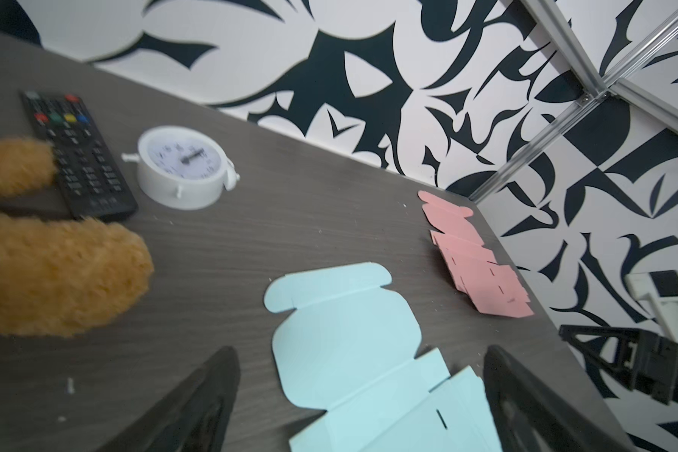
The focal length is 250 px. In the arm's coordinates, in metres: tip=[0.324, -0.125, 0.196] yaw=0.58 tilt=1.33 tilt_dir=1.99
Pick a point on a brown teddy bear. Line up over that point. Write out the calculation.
Brown teddy bear: at (67, 271)
Going straight down, the gripper lands at: (226, 442)
Offset right in the picture ≈ -0.131 m
Offset up in the picture ≈ 0.059 m
Picture right, in the arm's axes = (cos(yaw), sin(yaw)) = (cos(0.58), sin(0.58)) = (0.836, 0.548)
Picture up, in the arm's axes = (-sin(yaw), cos(yaw)) = (-0.548, 0.836)
Move = offset right · picture right + offset up · picture up = -0.131 · (0.836, 0.548) + 0.059 · (-0.548, 0.836) = (-0.142, -0.022) m
New position = tip + move = (0.324, -0.125) + (-0.142, -0.022) = (0.182, -0.147) m
Length of the move = √((-0.142)² + (-0.022)²) = 0.144 m
Lined up already (within 0.02 m)? 0.144 ≥ 0.02, so no
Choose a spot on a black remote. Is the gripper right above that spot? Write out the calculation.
Black remote: at (92, 185)
Going straight down, the gripper lands at: (226, 442)
Offset right in the picture ≈ -0.184 m
Offset up in the picture ≈ 0.161 m
Picture right, in the arm's axes = (cos(yaw), sin(yaw)) = (cos(0.58), sin(0.58)) = (0.836, 0.548)
Picture up, in the arm's axes = (-sin(yaw), cos(yaw)) = (-0.548, 0.836)
Move = offset right · picture right + offset up · picture up = -0.184 · (0.836, 0.548) + 0.161 · (-0.548, 0.836) = (-0.242, 0.034) m
New position = tip + move = (0.324, -0.125) + (-0.242, 0.034) = (0.082, -0.091) m
Length of the move = √((-0.242)² + 0.034²) = 0.244 m
Lined up (within 0.02 m)? 0.244 ≥ 0.02, so no
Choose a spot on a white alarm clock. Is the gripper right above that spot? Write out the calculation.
White alarm clock: at (186, 169)
Going straight down, the gripper lands at: (226, 442)
Offset right in the picture ≈ -0.128 m
Offset up in the picture ≈ 0.213 m
Picture right, in the arm's axes = (cos(yaw), sin(yaw)) = (cos(0.58), sin(0.58)) = (0.836, 0.548)
Picture up, in the arm's axes = (-sin(yaw), cos(yaw)) = (-0.548, 0.836)
Move = offset right · picture right + offset up · picture up = -0.128 · (0.836, 0.548) + 0.213 · (-0.548, 0.836) = (-0.224, 0.108) m
New position = tip + move = (0.324, -0.125) + (-0.224, 0.108) = (0.100, -0.017) m
Length of the move = √((-0.224)² + 0.108²) = 0.249 m
Lined up (within 0.02 m)? 0.249 ≥ 0.02, so no
